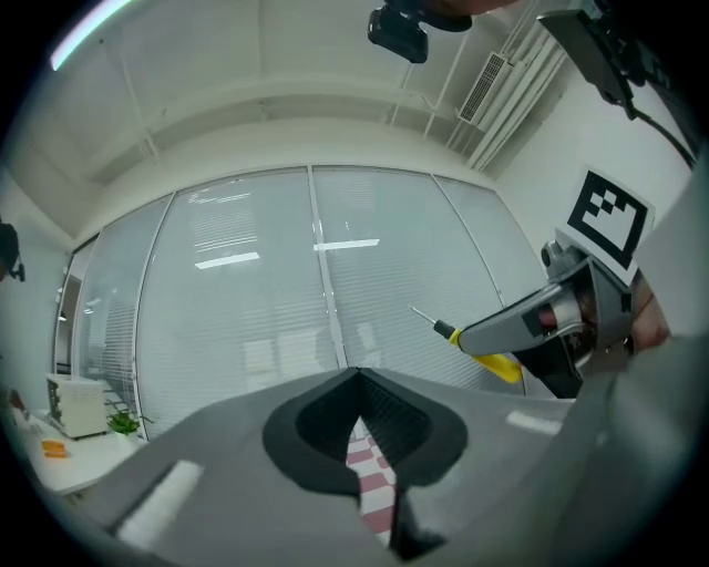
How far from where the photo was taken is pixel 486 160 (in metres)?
1.390

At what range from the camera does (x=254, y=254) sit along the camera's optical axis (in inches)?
28.05

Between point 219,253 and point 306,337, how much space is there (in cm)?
60.0

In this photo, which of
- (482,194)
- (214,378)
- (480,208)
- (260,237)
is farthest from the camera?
(482,194)

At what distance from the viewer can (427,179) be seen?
1.226 m

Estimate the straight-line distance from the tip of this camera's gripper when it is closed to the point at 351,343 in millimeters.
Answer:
573

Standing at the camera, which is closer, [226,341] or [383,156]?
[226,341]

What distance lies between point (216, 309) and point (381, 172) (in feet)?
4.516

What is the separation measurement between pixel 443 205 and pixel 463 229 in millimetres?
245

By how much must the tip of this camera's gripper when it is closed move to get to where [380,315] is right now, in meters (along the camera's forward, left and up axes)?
(0.608, -0.099, -0.083)

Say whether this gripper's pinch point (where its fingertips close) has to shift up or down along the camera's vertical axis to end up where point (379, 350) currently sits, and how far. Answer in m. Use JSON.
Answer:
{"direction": "down", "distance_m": 0.222}

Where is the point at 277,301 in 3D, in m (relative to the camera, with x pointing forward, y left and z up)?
(0.653, 0.327, -0.074)

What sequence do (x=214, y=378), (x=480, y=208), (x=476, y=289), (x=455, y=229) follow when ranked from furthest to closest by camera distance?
(x=480, y=208) > (x=455, y=229) > (x=476, y=289) > (x=214, y=378)

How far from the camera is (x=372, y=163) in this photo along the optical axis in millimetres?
1154

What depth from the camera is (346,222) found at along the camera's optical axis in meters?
0.884

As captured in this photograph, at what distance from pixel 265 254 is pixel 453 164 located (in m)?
2.119

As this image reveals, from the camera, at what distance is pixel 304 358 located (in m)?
0.590

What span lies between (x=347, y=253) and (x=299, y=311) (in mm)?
359

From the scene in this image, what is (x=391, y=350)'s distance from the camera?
0.666 meters

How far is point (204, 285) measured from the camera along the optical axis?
1.999ft

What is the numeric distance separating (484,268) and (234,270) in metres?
1.447

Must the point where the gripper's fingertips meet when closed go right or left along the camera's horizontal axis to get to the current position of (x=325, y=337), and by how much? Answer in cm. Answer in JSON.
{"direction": "left", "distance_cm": 13.1}

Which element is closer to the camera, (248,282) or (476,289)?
(248,282)

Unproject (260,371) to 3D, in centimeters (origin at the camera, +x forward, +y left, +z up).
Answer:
(53.8, 35.9, -33.1)

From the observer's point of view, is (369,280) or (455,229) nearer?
(369,280)

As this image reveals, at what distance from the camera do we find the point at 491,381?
0.673m

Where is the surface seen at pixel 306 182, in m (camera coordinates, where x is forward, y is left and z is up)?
(0.964, 0.325, 0.666)
